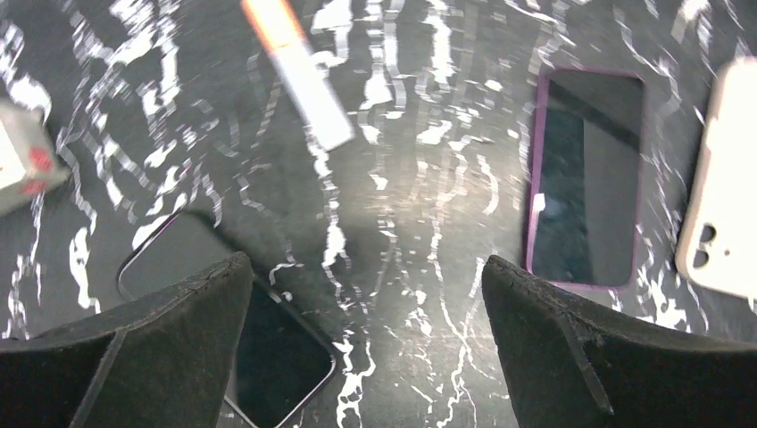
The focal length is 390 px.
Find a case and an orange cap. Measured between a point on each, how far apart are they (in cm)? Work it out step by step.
Case: at (723, 223), depth: about 25.5 cm
Orange cap: at (273, 22), depth: about 25.1 cm
Offset across the image: about 32.7 cm
Depth offset = 25.5 - 25.1 = 0.4 cm
Straight-line distance = sqrt(offset across the image^2 + depth offset^2) = sqrt(32.7^2 + 0.4^2) = 32.7 cm
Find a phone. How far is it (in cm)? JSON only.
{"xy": [584, 177], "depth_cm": 25.4}
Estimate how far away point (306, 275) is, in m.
0.262
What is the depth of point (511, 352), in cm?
11.8
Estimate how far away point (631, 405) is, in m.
0.065
